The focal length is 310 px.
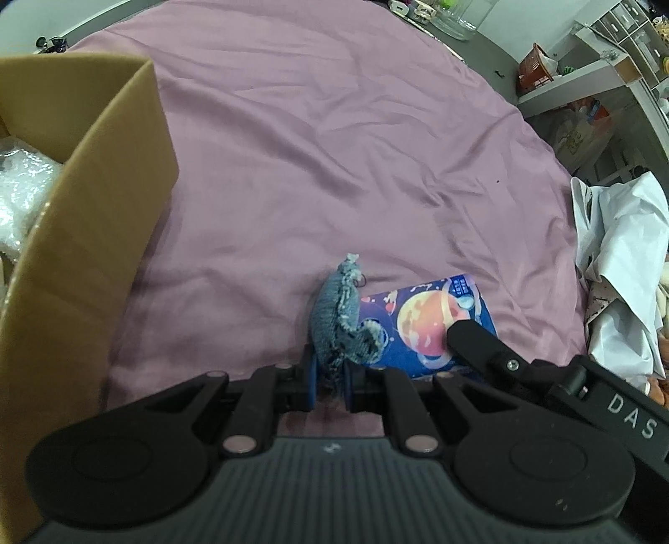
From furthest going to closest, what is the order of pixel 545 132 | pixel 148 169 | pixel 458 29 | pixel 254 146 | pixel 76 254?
pixel 545 132 → pixel 458 29 → pixel 254 146 → pixel 148 169 → pixel 76 254

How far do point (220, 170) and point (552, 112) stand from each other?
32.33 inches

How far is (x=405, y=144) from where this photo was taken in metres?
0.24

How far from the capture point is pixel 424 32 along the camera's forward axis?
1.348 feet

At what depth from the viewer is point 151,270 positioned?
147 millimetres

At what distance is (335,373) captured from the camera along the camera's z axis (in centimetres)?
13.3

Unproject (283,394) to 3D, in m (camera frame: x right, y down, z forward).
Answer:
(-0.015, 0.037, 0.094)

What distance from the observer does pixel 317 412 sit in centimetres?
15.3

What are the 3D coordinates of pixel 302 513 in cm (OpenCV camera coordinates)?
(-0.5, 3.9, 4.1)

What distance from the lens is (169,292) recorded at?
0.15 m

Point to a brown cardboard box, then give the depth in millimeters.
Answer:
(92, 218), 77 millimeters

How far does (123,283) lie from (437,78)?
37.4 centimetres

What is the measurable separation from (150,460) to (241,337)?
0.11 m

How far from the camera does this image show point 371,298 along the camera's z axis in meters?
0.17

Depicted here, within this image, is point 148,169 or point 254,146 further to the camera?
point 254,146

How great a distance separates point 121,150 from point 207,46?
8.18 inches

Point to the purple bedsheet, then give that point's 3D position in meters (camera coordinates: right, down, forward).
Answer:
(334,146), at (0.003, -0.097, 0.213)

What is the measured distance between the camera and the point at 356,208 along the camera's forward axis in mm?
203

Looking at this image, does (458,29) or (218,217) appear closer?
(218,217)
